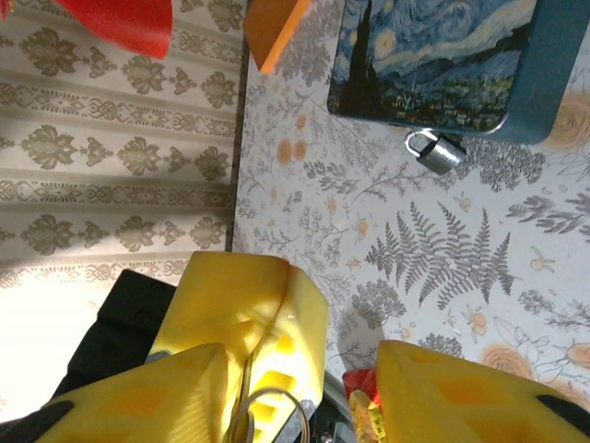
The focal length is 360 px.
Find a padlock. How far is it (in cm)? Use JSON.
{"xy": [436, 151], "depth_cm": 30.6}
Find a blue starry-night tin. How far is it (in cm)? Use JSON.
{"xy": [432, 55], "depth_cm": 25.3}
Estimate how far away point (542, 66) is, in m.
0.219
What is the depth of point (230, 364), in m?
0.089
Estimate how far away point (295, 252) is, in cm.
52.0
